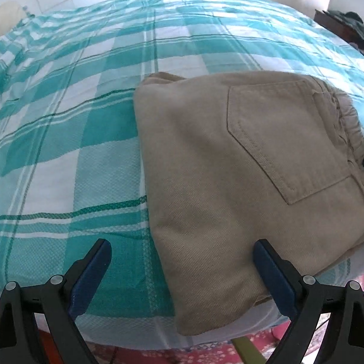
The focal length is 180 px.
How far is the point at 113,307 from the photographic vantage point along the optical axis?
107 mm

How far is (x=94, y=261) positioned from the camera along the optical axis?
8.4 cm

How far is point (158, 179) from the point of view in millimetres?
130

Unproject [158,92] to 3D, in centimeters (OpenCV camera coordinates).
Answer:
(-2.3, -8.9, 16.7)

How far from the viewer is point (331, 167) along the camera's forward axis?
0.135 m

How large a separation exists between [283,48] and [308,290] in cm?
46.1

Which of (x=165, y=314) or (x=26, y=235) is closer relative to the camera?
(x=165, y=314)

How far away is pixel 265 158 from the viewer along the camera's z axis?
129mm

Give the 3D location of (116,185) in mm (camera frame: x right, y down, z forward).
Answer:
(-62, 3, 165)

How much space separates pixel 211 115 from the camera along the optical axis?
0.459 ft

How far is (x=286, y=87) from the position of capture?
0.155m

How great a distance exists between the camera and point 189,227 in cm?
11.7

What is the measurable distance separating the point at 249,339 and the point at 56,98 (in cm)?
67.3

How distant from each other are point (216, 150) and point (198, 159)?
0.015 m

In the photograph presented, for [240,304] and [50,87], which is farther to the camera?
[50,87]

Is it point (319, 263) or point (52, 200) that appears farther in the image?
point (52, 200)

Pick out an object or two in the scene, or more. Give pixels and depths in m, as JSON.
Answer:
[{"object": "checked bedspread", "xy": [48, 135], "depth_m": 0.208}, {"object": "folded tan pants", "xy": [242, 177], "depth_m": 0.126}]

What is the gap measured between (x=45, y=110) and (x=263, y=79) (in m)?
0.333
